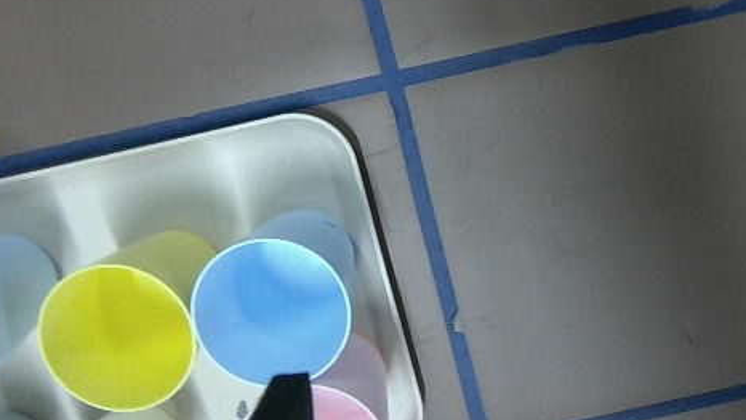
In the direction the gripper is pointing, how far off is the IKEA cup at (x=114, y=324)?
That'd be 8.4in.
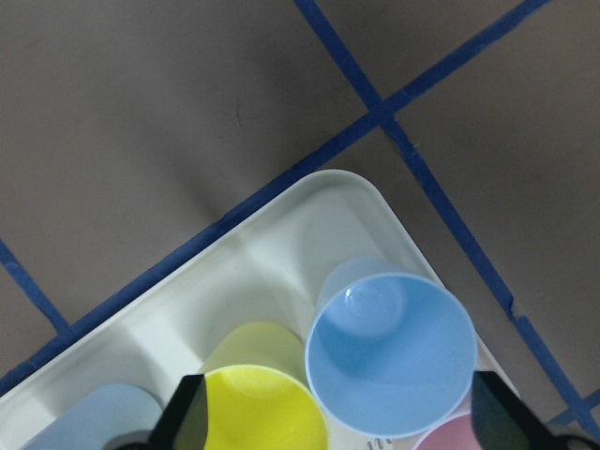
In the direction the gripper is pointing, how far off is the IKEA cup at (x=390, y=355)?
That'd be 3.6in.
